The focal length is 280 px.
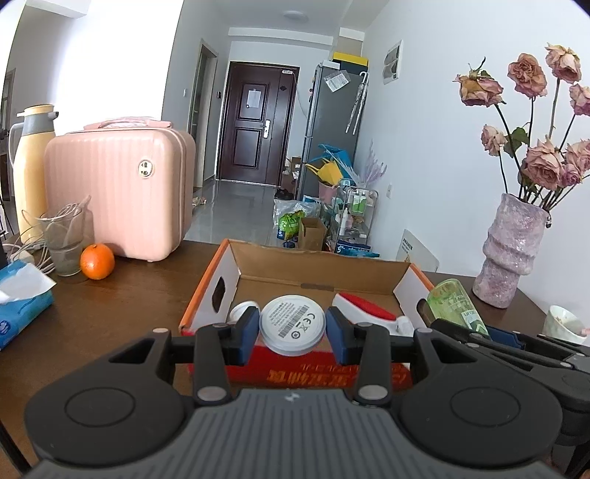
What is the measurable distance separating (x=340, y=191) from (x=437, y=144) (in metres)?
1.006

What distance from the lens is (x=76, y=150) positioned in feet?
1.145

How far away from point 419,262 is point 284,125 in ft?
12.547

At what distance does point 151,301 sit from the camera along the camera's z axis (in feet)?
1.210

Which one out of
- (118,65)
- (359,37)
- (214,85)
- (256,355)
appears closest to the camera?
(256,355)

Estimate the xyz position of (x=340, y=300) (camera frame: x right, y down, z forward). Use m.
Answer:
(0.066, 0.079, 0.385)

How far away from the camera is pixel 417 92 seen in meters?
1.405

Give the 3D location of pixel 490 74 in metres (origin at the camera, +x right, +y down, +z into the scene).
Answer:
(0.789, -0.682, 0.726)

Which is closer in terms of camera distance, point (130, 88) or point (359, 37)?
point (130, 88)

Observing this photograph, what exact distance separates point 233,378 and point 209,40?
3977mm

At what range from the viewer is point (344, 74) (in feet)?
8.276

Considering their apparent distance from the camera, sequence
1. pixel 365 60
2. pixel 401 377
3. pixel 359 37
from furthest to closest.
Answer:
pixel 359 37 → pixel 365 60 → pixel 401 377

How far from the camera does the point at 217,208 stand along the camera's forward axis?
3.262 metres

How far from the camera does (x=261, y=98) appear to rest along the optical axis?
4173 millimetres

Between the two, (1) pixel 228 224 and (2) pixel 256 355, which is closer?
(2) pixel 256 355

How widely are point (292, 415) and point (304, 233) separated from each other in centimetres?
224.9

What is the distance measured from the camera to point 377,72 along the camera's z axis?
2.227 m

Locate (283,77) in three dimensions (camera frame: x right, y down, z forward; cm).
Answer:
(-17.0, -281.5, 401.9)

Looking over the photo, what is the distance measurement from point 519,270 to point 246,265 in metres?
0.556

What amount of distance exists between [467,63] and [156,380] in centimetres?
145.3

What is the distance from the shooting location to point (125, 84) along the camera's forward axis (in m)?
2.044

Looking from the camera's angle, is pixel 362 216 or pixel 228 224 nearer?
pixel 362 216

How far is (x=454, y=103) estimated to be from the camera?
103.2 cm
